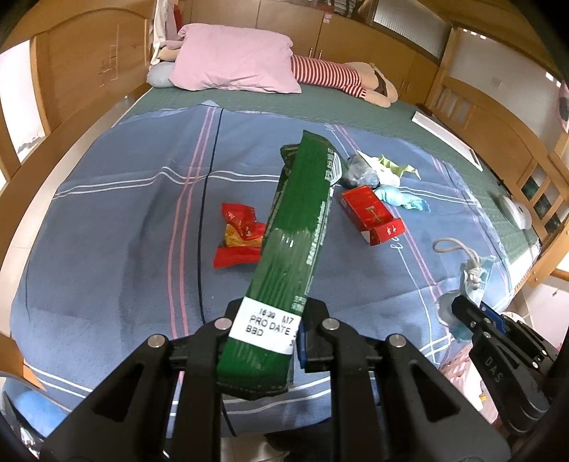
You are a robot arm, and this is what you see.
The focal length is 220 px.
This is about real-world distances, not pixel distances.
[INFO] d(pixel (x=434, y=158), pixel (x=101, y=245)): 33 inches
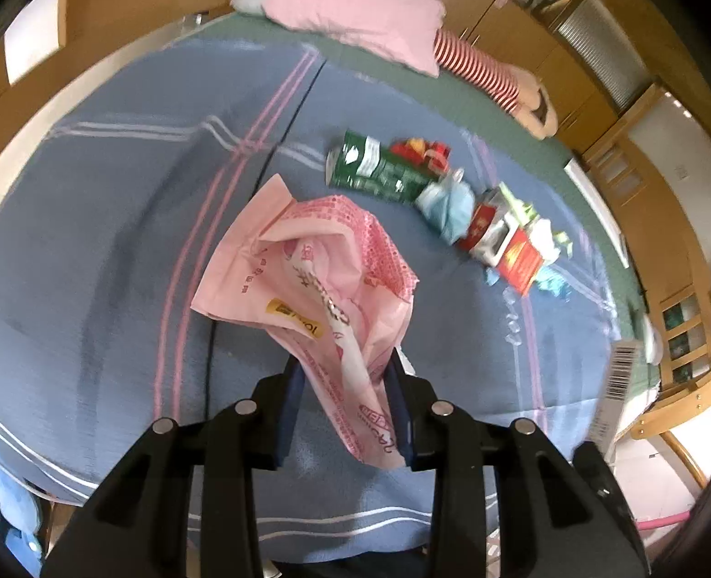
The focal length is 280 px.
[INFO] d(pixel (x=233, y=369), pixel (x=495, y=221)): 10 inches
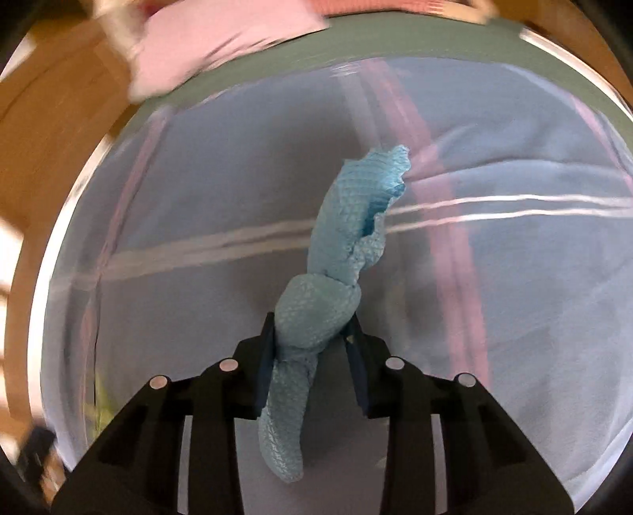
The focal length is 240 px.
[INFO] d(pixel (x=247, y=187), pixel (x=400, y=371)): 6 inches
